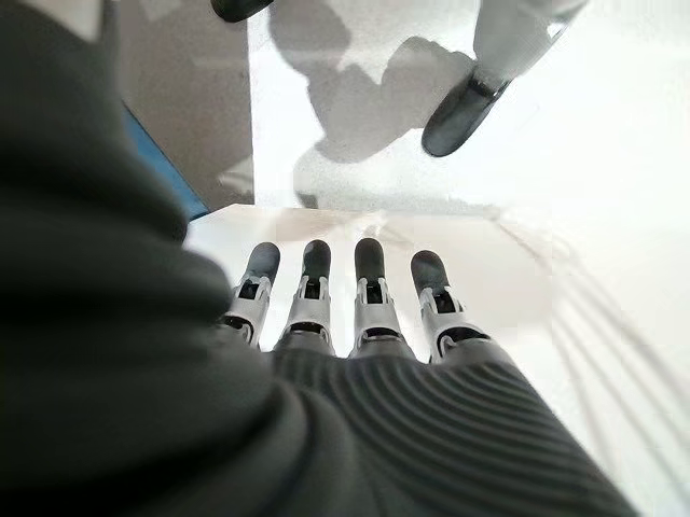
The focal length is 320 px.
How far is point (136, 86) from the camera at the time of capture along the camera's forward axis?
1.854 feet

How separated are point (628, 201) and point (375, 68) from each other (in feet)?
1.414

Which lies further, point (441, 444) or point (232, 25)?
point (232, 25)

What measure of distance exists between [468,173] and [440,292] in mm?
481

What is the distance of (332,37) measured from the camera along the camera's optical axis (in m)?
0.480

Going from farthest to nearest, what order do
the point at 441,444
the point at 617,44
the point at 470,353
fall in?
the point at 617,44, the point at 470,353, the point at 441,444

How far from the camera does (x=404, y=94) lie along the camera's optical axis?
48.8 cm

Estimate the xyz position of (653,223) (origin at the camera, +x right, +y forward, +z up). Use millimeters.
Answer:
(511, 475, 55)

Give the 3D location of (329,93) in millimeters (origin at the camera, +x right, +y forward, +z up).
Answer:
(21, 513, 267)

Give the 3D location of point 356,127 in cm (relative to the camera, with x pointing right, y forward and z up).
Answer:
(6.5, 52.3, 21.6)

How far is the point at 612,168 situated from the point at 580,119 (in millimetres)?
91

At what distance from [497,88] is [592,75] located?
0.491 feet

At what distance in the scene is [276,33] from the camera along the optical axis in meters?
0.503

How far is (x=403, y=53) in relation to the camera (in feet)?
1.525

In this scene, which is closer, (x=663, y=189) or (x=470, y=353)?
(x=470, y=353)

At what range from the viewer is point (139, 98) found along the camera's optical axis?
1.878 feet

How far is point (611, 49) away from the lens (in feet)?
1.375

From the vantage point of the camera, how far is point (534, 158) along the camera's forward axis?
0.487 meters

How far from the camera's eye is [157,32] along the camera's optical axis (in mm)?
527

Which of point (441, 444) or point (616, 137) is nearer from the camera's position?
point (441, 444)

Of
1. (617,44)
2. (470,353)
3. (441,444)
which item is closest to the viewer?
(441,444)

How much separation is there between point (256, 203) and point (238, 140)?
0.369 ft

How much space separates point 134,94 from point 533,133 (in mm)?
662
